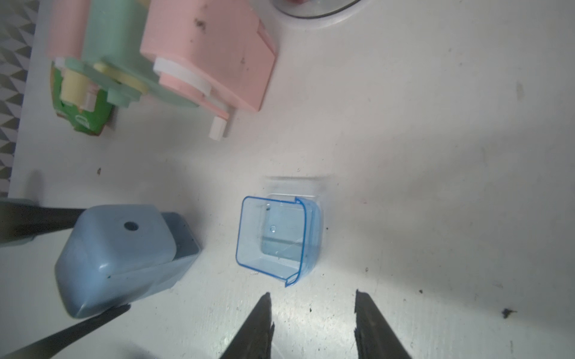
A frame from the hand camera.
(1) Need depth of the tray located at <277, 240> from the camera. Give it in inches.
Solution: 6.6in
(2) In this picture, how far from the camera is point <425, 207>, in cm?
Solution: 13.2cm
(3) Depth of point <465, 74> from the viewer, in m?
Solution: 0.132m
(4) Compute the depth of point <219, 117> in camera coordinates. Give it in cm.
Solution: 19.2cm
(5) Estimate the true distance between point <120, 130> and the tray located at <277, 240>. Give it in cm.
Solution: 26.4cm
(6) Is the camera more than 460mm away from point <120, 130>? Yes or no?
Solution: No
